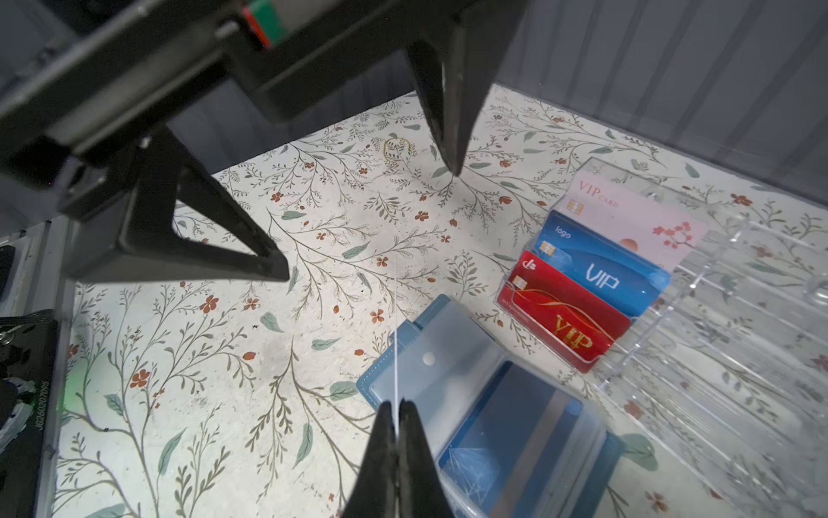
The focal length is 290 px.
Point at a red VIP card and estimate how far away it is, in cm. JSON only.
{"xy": [541, 295], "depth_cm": 24.2}
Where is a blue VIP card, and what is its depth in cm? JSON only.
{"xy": [610, 270], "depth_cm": 21.3}
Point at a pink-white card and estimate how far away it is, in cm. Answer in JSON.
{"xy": [645, 225], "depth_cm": 20.7}
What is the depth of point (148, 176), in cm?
9.7
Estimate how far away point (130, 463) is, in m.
0.218
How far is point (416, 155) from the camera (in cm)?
44.1
